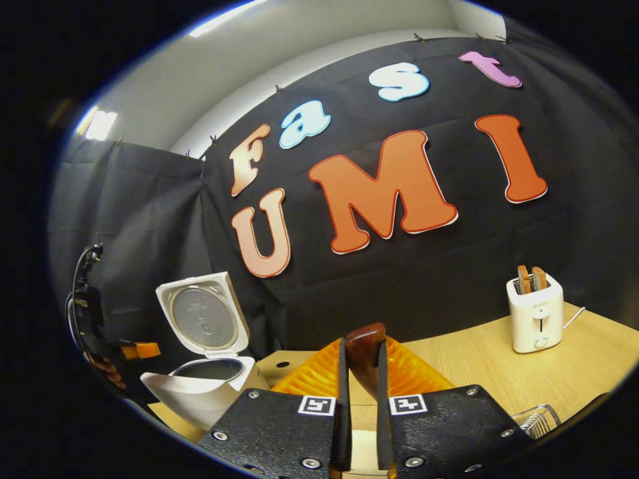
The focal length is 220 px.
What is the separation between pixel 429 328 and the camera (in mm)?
515

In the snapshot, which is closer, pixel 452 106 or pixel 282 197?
pixel 452 106

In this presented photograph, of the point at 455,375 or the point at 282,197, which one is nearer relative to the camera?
the point at 455,375

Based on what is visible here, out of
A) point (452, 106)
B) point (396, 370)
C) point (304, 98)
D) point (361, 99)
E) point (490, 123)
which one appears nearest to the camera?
point (396, 370)

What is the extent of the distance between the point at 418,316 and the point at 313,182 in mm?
554

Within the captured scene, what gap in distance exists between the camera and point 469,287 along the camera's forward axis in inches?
17.79

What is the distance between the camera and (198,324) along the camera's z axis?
0.461m

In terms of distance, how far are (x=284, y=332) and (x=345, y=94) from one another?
1.071m

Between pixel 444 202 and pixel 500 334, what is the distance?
0.439 metres

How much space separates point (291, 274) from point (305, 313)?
0.163 metres

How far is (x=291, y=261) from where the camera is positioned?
70.1cm

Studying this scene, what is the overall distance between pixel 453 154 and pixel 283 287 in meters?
0.719

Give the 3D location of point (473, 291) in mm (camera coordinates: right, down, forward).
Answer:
(409, 160, 447)

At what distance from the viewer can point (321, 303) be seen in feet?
2.182

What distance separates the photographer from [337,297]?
0.634 m

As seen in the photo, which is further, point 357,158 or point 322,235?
point 322,235

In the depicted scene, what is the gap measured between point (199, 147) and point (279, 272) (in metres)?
1.351

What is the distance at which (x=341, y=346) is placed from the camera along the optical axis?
0.386 ft

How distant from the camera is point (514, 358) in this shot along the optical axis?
236mm

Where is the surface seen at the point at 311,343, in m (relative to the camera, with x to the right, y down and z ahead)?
(-0.046, 0.450, 0.729)

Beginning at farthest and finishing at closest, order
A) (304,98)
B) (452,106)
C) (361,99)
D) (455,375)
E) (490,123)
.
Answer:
(304,98), (361,99), (452,106), (490,123), (455,375)

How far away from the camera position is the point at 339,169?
58.2cm

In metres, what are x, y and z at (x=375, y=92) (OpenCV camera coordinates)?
(0.155, -0.563, 0.537)
